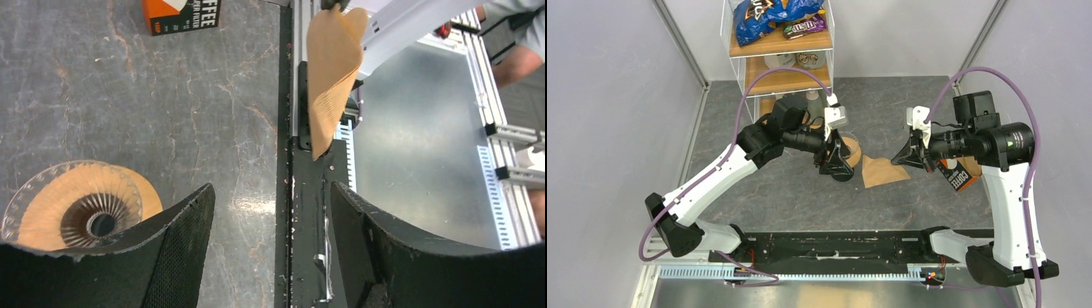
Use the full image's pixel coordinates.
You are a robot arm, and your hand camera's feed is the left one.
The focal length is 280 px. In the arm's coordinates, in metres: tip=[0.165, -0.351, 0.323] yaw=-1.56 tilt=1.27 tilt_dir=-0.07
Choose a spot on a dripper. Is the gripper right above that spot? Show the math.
Dripper: pixel (83, 209)
Going straight down, the gripper lands at: (226, 239)
Error right in the picture ≈ -0.153 m
Error up in the picture ≈ 0.015 m
Picture right, in the arm's axes = (cos(yaw), sin(yaw)) = (cos(-1.56), sin(-1.56)) = (0.011, -1.000)
Picture up, in the arm's axes = (-sin(yaw), cos(yaw)) = (1.000, 0.011)
Move = error right * picture right + error up * picture up = -0.153 * (0.011, -1.000) + 0.015 * (1.000, 0.011) = (0.013, 0.153) m
Target = tip + move = (0.165, -0.351) + (0.013, 0.153) = (0.178, -0.198) m
Length of the move = sqrt(0.013^2 + 0.153^2) = 0.154 m
Lined up (within 0.02 m)? 0.154 >= 0.02, so no
